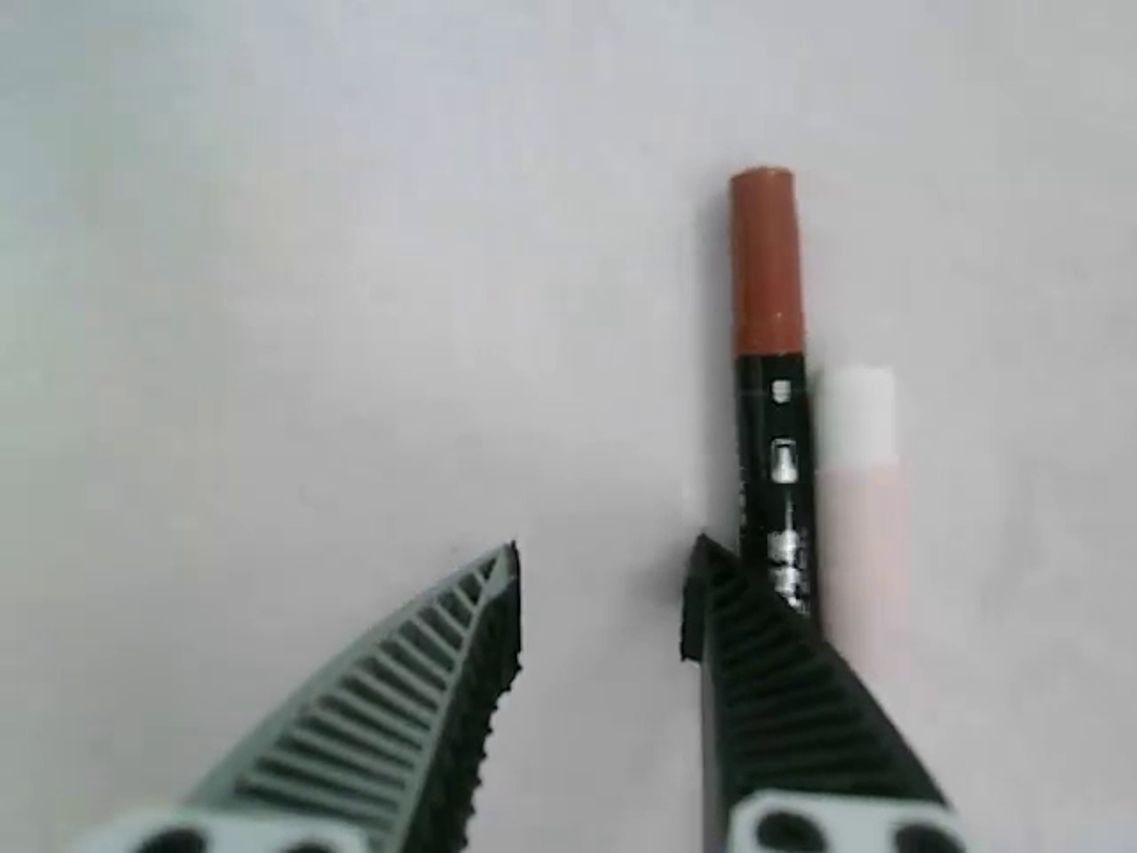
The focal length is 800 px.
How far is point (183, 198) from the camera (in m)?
0.156
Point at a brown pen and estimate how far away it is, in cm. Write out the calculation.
Pixel: (770, 269)
Endpoints: (735, 398), (806, 395)
Apparent span = √((806 − 735)² + (398 − 395)²) = 71 px
True span ≈ 1.2 cm
Distance = focal length × true span ÷ apparent span = 800 × 1.2 ÷ 71 = 13.5 cm
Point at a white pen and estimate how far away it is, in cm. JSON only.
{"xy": [862, 480], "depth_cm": 13.6}
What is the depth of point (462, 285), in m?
0.149
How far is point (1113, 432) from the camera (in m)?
0.133
